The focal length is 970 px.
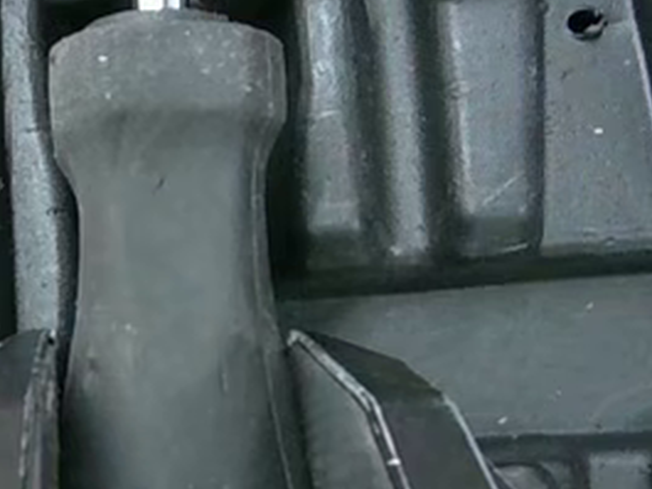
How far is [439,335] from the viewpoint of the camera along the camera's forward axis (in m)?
0.114

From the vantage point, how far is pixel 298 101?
0.106 metres

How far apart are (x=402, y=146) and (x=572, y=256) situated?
0.84 inches

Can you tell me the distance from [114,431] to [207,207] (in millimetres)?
21

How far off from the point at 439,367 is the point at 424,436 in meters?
0.039

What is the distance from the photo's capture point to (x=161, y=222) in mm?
86

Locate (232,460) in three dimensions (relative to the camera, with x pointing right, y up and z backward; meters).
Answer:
(-0.008, -0.018, -0.080)

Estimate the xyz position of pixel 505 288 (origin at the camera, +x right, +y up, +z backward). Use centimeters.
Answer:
(2.0, -0.5, -11.4)

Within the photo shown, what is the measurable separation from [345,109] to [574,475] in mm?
46

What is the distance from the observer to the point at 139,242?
0.085m

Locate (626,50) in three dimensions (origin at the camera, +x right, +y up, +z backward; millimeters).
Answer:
(31, 20, -109)

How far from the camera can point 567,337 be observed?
4.47 inches

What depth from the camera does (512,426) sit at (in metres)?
0.113

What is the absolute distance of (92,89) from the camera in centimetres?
8.6

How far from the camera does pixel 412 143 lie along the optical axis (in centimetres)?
10.8

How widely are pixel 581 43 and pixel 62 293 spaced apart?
6.1 cm

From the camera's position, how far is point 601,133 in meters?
0.108
